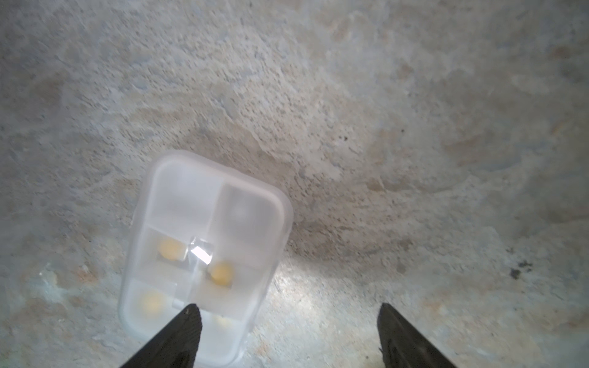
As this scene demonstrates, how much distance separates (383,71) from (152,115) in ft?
0.390

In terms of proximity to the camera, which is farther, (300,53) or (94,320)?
(94,320)

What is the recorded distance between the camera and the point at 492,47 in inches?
3.74

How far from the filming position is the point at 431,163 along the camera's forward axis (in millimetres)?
105

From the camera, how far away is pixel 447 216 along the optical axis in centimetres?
10.9

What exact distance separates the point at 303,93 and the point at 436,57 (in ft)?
0.209

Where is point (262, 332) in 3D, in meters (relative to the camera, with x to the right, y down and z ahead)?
(-0.014, 0.079, 0.127)

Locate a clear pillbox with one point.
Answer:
[204, 242]

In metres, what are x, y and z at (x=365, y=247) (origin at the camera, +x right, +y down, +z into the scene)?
(0.045, 0.027, 0.114)

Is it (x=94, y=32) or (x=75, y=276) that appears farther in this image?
(x=75, y=276)

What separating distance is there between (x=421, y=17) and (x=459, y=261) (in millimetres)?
116

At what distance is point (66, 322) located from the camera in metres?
0.135

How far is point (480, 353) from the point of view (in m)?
0.121

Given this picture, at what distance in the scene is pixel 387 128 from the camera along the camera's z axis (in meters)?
0.104

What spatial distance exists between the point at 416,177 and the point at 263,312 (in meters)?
0.111

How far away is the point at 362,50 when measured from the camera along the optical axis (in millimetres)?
98

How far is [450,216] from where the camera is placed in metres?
0.109
